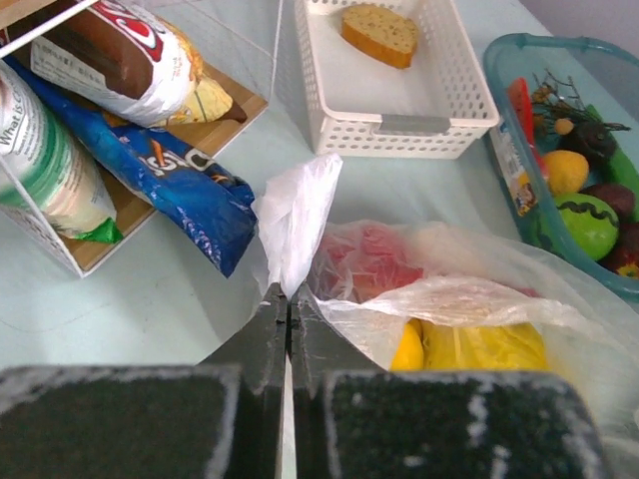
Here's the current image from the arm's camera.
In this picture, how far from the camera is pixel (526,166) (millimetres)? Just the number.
476
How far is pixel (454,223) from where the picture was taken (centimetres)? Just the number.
52.0
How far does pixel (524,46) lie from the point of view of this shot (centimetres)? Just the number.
58.5
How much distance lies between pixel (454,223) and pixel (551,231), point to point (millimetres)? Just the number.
104
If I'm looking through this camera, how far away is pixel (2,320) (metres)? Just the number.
0.367
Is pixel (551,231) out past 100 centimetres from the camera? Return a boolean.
False
